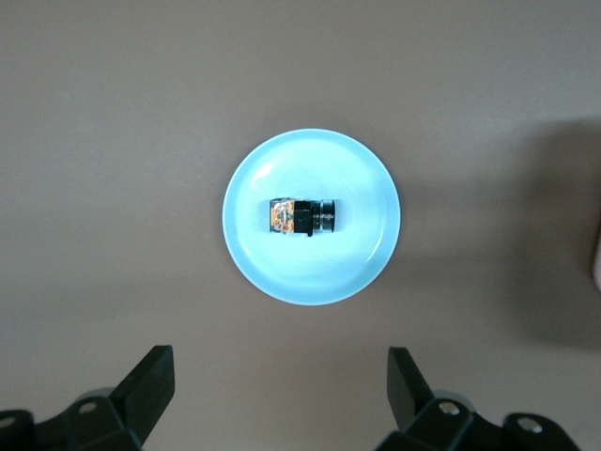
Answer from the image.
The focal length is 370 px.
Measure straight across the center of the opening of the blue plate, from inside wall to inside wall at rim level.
175 mm.

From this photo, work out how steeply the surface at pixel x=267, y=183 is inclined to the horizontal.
4 degrees.

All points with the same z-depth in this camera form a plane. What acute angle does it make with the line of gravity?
82 degrees.

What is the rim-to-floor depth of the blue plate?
11 mm.

